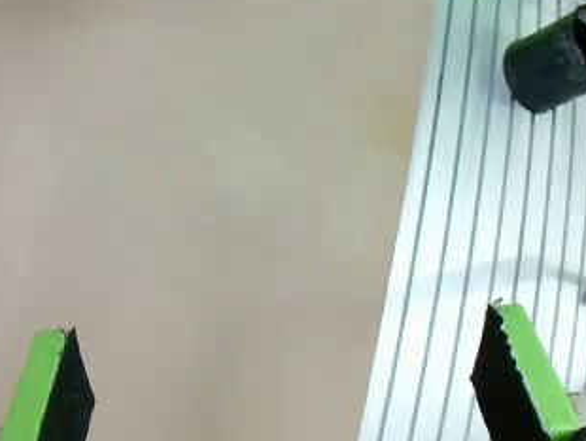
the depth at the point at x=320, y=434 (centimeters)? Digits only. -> 38
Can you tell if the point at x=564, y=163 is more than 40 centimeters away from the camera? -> Yes
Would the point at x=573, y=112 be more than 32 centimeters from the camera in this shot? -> Yes
